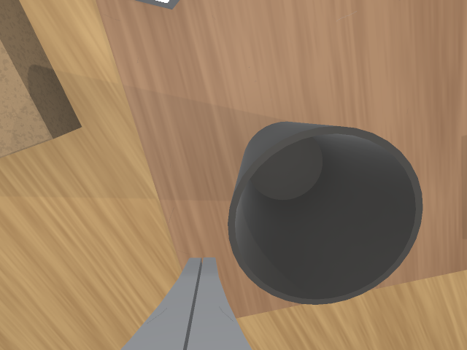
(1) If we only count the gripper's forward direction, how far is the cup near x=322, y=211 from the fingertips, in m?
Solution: 0.097 meters
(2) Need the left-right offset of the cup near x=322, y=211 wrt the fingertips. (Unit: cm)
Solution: right by 6.6 centimeters
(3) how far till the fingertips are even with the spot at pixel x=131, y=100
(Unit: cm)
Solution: 12.4 centimeters
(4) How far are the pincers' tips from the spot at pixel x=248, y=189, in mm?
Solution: 106 millimeters
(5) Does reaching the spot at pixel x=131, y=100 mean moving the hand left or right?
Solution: left
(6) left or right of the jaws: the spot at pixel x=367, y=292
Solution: right
